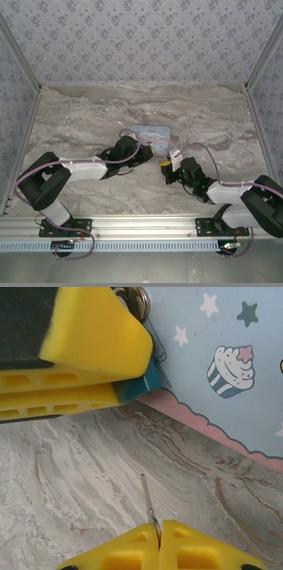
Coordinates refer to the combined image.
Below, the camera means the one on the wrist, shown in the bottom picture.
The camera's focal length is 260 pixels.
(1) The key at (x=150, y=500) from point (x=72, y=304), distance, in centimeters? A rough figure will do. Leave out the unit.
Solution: 11
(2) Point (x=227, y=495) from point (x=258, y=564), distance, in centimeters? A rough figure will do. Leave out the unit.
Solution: 9
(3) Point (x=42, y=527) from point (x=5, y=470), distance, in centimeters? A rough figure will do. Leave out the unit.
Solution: 6
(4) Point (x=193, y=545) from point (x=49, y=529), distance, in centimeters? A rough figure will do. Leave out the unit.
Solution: 12
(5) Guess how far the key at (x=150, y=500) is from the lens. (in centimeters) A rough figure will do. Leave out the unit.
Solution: 16
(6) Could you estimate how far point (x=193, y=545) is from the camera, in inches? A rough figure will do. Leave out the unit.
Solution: 3
